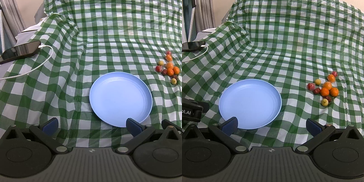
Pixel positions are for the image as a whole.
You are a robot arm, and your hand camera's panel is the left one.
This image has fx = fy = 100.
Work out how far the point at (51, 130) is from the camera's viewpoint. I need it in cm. 11.3 cm.
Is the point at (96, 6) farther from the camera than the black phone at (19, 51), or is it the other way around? Farther: the point at (96, 6)
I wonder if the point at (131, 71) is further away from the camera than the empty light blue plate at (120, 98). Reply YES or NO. YES.
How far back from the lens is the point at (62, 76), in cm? I'd estimate 29.2 cm.
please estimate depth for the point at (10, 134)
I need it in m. 0.066 m or so.
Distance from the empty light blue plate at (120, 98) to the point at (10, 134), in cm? approx 30.7 cm
